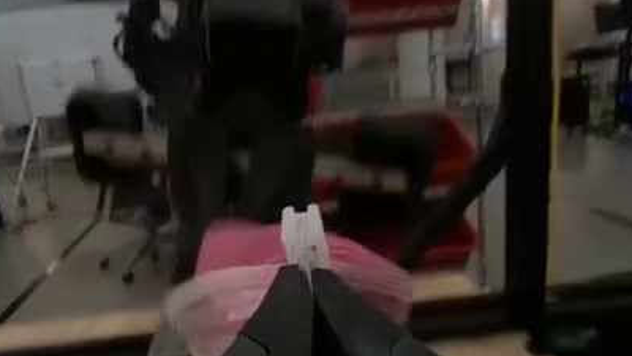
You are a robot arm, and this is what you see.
proximity winner the spot at (38, 190) vs the spot at (436, 293) = the spot at (436, 293)
the spot at (19, 182) depth estimate = 4.61 m
camera-nearest of the spot at (580, 95) and the spot at (59, 310) = the spot at (59, 310)
proximity winner the spot at (631, 208) vs the spot at (133, 321) = the spot at (133, 321)
